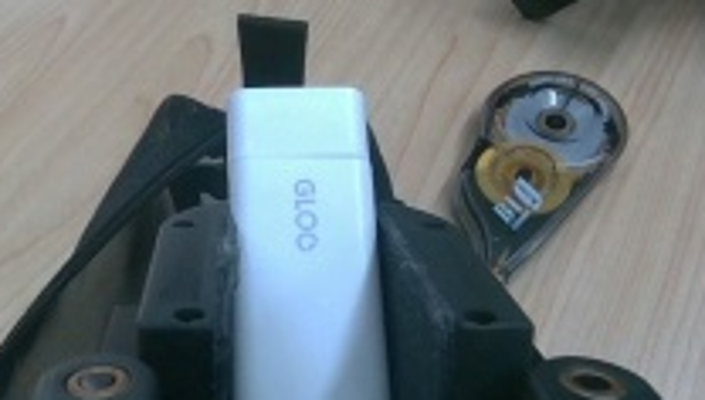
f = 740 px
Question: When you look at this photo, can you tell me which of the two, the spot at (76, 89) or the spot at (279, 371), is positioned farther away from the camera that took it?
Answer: The spot at (76, 89)

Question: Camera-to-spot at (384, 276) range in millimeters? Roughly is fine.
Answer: 100 mm

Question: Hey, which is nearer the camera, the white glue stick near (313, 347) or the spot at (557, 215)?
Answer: The white glue stick near (313, 347)

